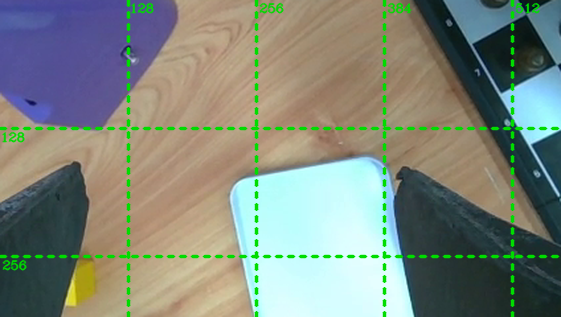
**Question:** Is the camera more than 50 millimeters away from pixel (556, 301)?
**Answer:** Yes

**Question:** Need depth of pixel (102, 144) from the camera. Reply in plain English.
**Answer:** Looks like 394 millimeters.

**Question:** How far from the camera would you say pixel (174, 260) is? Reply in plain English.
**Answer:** Looks like 393 millimeters.

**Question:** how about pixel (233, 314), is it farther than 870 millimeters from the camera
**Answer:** No

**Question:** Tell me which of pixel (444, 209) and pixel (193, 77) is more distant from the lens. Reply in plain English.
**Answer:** Pixel (193, 77), it's more distant.

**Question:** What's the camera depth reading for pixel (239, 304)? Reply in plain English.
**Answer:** It's 387 millimeters away.

